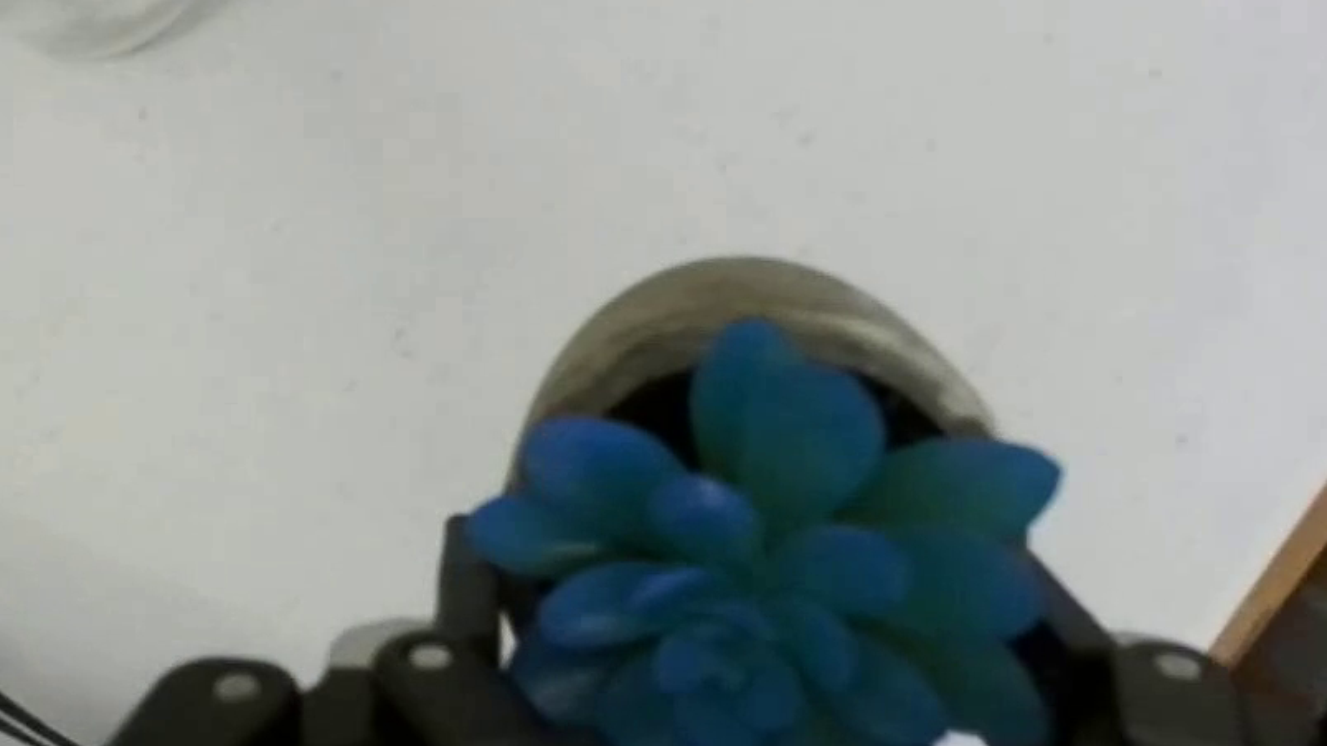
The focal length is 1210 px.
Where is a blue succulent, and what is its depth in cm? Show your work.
Position in the image: (798, 588)
Edge pixels: (518, 471), (1046, 725)
Span in the image = √((1046 − 518)² + (725 − 471)²) = 586 px
True span ≈ 6.5 cm
Distance from the camera = focal length × true span / span in the image = 1210 × 6.5 / 586 = 13.4 cm
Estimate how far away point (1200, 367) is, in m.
0.235
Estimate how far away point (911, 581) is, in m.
0.125
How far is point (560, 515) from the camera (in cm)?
13.5
